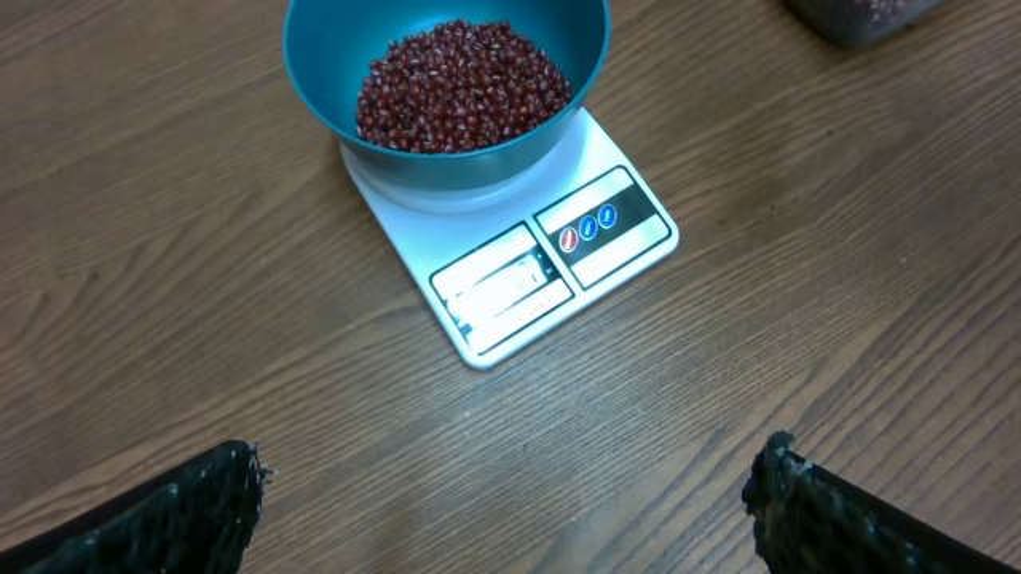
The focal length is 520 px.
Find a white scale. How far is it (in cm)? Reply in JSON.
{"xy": [519, 247], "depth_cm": 30.9}
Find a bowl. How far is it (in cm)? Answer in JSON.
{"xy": [339, 31], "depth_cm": 29.5}
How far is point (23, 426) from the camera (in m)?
0.298
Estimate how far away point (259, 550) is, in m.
0.273
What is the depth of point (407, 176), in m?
0.264
